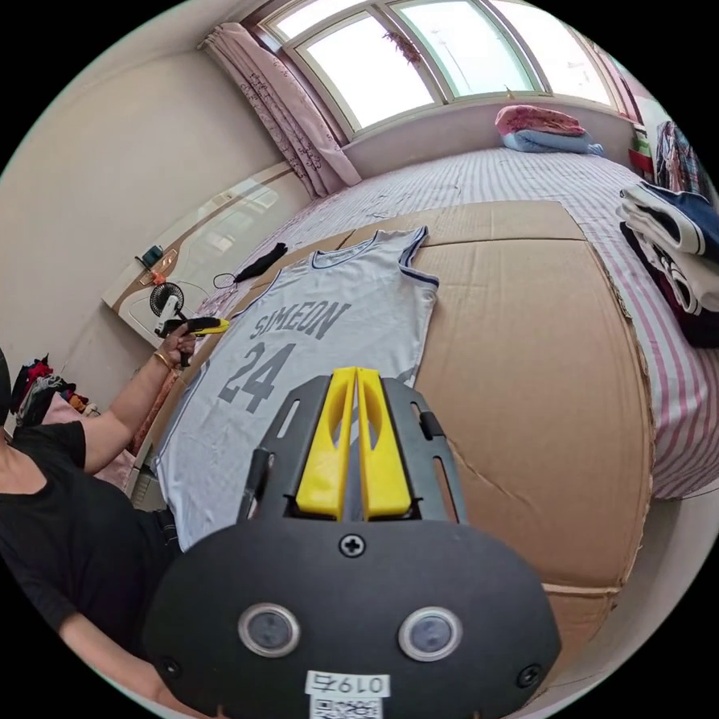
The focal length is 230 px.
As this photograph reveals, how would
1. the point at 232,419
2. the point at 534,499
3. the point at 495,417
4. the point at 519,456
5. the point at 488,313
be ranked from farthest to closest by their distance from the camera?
the point at 232,419
the point at 488,313
the point at 495,417
the point at 519,456
the point at 534,499

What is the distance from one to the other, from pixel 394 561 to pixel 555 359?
265mm

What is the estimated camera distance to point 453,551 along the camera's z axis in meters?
0.040

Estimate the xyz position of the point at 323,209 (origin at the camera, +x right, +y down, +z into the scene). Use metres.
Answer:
(-0.272, -1.179, 1.562)

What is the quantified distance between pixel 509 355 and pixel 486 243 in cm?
29.3

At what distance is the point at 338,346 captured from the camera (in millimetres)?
368

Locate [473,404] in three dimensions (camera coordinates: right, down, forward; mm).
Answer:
(117, 45, 215)

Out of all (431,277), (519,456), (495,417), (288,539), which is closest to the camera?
(288,539)

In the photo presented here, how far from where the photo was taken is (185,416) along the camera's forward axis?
50.4 centimetres

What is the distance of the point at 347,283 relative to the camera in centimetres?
50.6

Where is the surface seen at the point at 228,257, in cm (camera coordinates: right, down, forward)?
(-99.0, -78.5, 146.6)

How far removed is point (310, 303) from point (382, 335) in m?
0.260

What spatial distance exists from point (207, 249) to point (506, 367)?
73.65 inches

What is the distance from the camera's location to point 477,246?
1.290 feet

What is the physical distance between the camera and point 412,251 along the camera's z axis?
1.512ft

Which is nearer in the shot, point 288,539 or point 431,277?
point 288,539

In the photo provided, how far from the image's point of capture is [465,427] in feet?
0.668

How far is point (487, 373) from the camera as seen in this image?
228 mm

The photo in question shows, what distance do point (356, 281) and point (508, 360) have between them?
36.1cm

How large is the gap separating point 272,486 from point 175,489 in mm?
529

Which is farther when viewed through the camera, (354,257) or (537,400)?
(354,257)

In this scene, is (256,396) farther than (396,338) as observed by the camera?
Yes

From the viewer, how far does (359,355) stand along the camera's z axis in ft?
1.086
